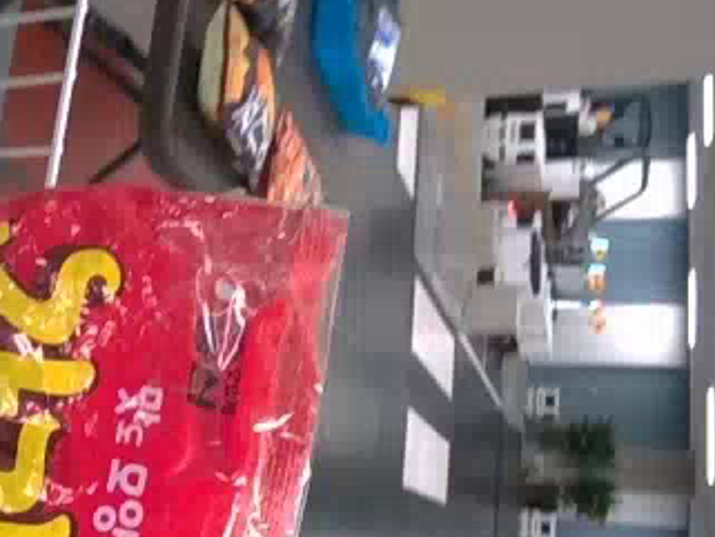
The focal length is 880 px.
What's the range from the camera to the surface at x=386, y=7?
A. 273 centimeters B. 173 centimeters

B

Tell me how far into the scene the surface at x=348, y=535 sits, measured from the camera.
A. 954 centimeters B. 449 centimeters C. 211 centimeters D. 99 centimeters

B

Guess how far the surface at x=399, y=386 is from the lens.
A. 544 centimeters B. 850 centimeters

A

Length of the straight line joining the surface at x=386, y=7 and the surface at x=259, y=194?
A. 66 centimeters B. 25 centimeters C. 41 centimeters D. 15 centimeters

A

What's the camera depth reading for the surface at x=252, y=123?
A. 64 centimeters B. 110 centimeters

B

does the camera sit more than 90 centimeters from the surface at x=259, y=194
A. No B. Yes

B

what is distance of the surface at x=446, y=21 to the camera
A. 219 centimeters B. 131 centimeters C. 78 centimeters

A

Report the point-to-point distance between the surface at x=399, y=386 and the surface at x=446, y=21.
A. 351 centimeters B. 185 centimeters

A

